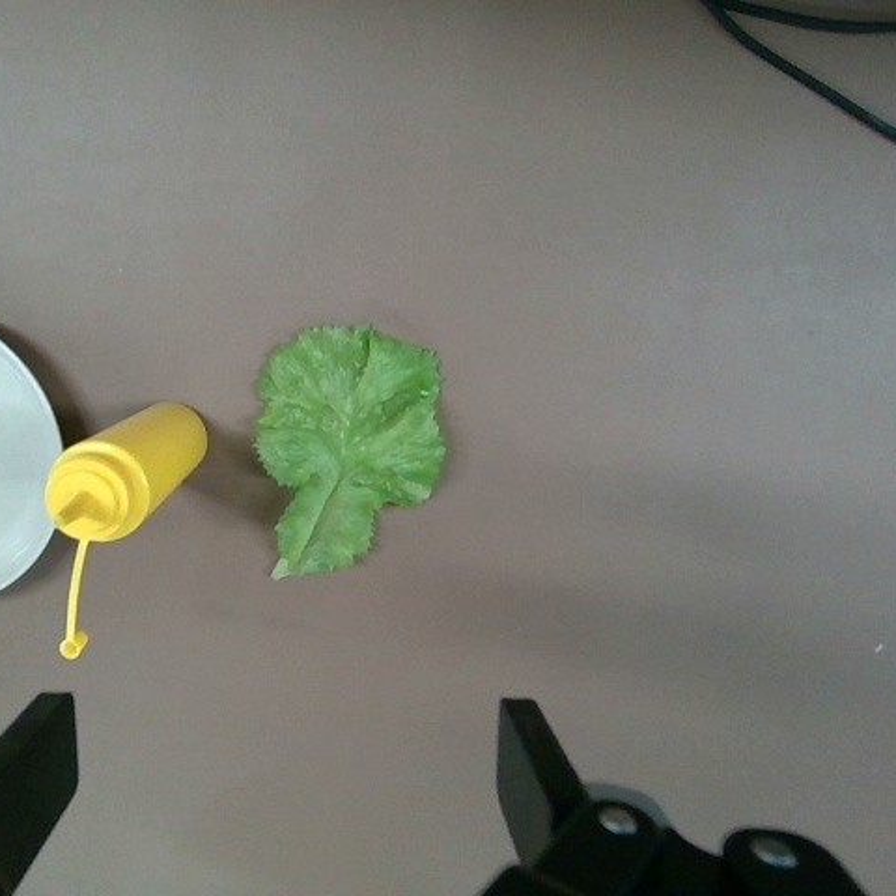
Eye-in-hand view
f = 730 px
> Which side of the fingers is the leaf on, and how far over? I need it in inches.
right 0.7 inches
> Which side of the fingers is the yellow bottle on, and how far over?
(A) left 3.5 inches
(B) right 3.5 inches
(A)
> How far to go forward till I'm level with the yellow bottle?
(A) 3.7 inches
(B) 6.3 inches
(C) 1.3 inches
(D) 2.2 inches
(B)
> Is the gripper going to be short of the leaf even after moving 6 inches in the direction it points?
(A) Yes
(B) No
(A)
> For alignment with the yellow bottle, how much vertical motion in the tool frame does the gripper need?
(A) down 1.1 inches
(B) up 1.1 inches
(B)
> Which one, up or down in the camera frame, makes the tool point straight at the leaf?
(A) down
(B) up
(B)
